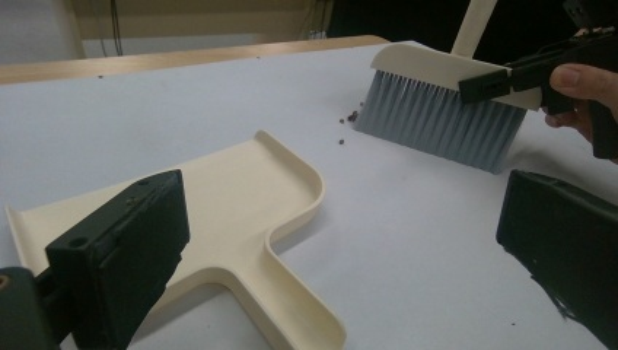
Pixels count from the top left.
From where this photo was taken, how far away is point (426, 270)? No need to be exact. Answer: I'd say 20 centimetres.
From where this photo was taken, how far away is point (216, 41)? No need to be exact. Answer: I'd say 150 centimetres.
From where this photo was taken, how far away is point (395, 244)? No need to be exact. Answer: I'd say 22 centimetres.
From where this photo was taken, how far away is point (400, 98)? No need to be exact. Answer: I'd say 32 centimetres.
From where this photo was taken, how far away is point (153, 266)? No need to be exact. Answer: I'd say 7 centimetres.
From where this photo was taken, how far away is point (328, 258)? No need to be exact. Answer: I'd say 20 centimetres.
